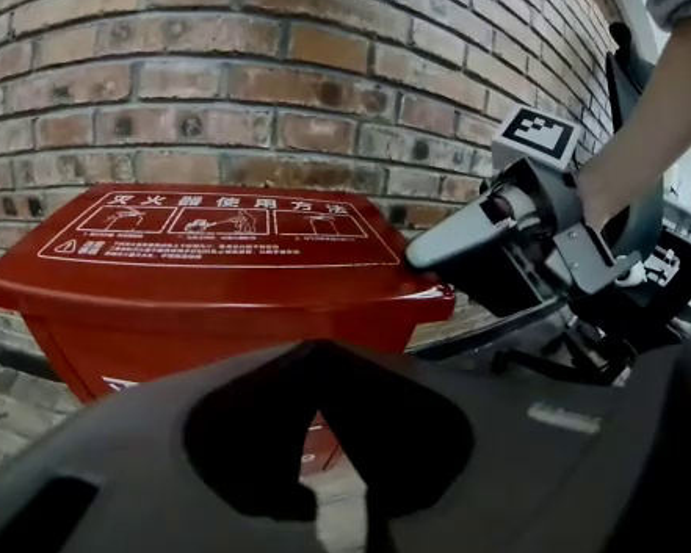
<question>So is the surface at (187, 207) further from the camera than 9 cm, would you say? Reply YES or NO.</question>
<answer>YES</answer>
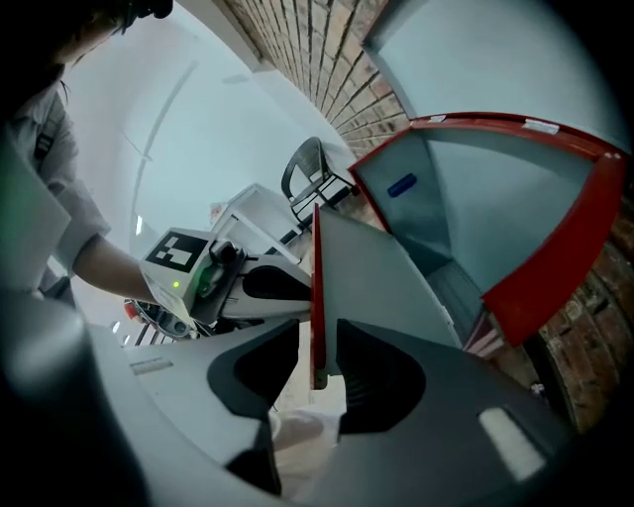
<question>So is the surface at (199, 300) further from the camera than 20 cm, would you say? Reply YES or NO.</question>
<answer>NO</answer>
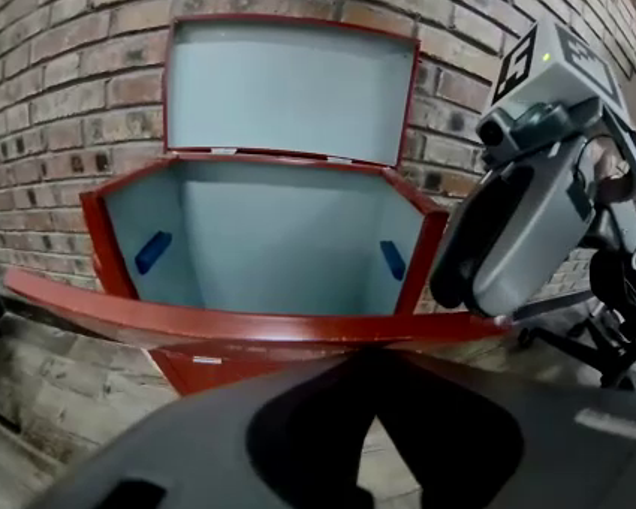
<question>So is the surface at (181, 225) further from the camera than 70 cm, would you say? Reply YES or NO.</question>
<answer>NO</answer>
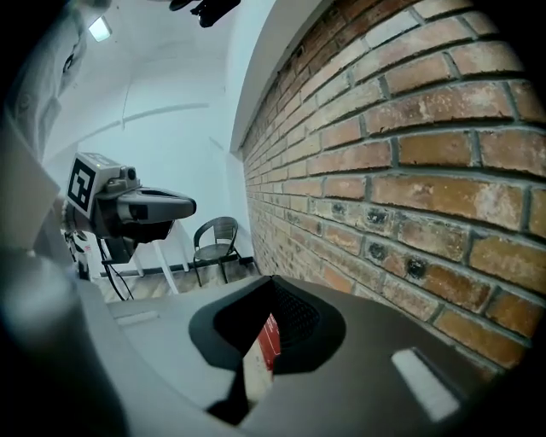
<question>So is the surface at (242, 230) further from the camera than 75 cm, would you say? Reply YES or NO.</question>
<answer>YES</answer>
